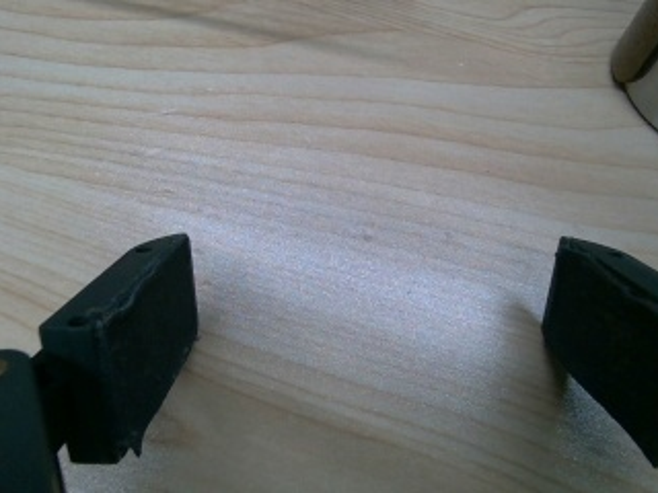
- lens-to-point at <535, 321> distance: 10.2 cm
- the point at <247, 370> depth value: 9.7 cm
- the point at <239, 181> camera distance: 12.0 cm
- Euclidean distance the point at <101, 446> to the point at <260, 222>: 6.3 cm
- closer to viewer the point at <260, 222> vs the point at <554, 317>: the point at <554, 317>
- the point at <101, 446>-to-point at <274, 140> depth gap: 6.2 cm
- line length the point at <554, 317> to the point at <247, 370>: 6.6 cm
- d(the point at <274, 140>, the point at <239, 181>): 1.6 cm
